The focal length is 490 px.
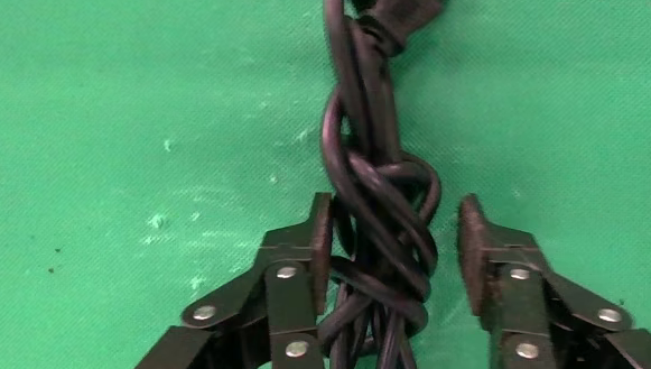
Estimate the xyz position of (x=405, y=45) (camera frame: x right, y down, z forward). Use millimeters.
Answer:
(29, -50, 176)

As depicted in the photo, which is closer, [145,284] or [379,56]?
[379,56]

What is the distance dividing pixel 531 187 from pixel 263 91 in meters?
0.116

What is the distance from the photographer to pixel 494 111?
0.627 ft

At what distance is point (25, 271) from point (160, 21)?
0.125 m

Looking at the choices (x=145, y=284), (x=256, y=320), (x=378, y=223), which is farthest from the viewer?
(x=145, y=284)

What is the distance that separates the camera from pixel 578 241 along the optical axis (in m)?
0.188

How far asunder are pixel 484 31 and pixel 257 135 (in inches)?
3.95

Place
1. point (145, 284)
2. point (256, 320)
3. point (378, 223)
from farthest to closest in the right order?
point (145, 284) → point (378, 223) → point (256, 320)

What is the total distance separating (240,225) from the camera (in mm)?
209

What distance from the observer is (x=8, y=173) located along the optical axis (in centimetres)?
22.3

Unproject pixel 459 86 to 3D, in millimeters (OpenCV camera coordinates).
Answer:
(54, -39, 193)

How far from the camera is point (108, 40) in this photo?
21.3cm

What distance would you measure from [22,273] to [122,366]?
60mm

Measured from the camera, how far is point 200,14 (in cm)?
20.7

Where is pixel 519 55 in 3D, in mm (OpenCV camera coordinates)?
(77, -51, 189)

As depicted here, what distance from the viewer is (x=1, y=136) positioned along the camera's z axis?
8.76 inches

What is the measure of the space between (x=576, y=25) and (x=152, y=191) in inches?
7.29

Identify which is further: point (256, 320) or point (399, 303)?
point (399, 303)

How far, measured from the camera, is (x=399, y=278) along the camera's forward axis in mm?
167

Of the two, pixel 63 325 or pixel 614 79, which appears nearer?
pixel 614 79

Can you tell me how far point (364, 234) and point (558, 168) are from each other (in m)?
0.086

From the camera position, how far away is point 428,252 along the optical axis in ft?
0.540
